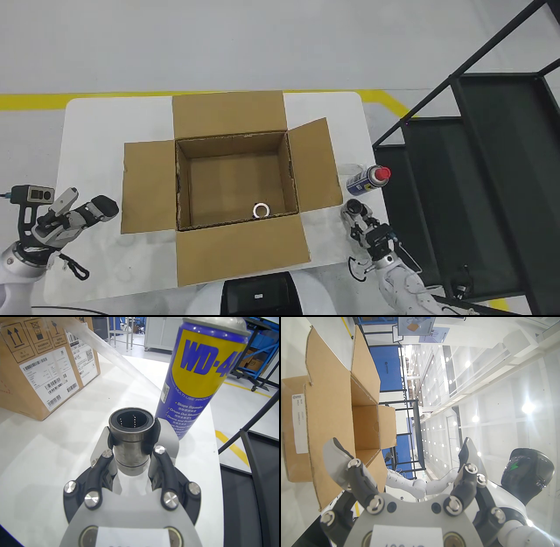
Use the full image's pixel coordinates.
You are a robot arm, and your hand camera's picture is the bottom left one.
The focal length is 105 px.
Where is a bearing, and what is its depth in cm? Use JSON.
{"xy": [131, 438], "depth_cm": 9.7}
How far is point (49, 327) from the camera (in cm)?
15.9
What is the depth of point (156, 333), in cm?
268.0
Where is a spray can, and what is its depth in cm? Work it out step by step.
Position in the image: (196, 381)
Edges: (171, 355), (220, 385)
Apparent size = √((220 - 171)² + (385 - 355)²) = 57 px
Actual size ≈ 6.1 cm
Distance from the camera = focal length × actual size / apparent size = 105 × 6.1 / 57 = 11.2 cm
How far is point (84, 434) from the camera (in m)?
0.190
